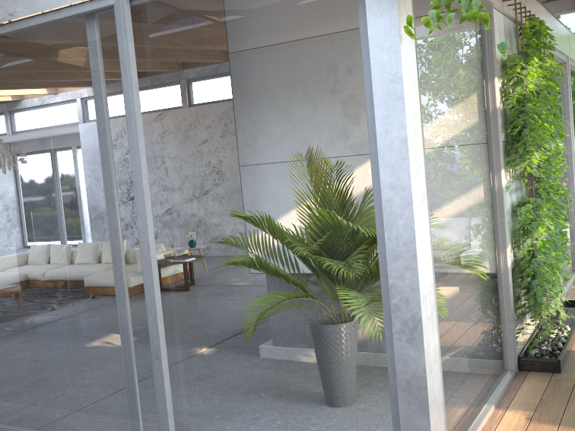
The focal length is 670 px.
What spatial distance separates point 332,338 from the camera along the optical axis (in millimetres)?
3462

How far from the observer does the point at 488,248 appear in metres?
4.49

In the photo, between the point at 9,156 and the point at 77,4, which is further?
the point at 9,156

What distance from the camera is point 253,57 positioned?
351 centimetres

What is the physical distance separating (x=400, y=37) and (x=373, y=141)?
496 mm

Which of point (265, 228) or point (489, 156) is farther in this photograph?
point (489, 156)

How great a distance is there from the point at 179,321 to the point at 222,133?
1140mm

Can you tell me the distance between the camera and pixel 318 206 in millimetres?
3418

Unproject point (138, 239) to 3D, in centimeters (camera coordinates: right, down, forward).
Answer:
(-87, 14, 393)

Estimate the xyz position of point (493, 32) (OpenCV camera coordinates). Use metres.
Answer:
(1.44, -1.29, 4.70)

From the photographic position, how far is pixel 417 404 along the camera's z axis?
3169mm

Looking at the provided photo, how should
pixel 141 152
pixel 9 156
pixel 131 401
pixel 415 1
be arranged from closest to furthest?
1. pixel 415 1
2. pixel 141 152
3. pixel 131 401
4. pixel 9 156

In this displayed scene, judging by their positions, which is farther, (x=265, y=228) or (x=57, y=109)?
(x=57, y=109)

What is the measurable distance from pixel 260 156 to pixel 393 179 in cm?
79

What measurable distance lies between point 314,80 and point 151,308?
163 cm

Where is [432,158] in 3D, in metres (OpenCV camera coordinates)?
(0.76, -0.30, 3.53)

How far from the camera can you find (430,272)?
3248mm

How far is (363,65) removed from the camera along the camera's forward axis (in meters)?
3.21

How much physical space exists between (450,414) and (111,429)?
6.81 feet

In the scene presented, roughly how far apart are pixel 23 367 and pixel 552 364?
3.68 meters

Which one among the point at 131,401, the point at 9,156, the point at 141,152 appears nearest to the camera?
the point at 141,152

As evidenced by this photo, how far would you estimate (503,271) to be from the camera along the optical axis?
4822 mm

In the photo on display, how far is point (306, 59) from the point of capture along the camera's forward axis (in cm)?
336
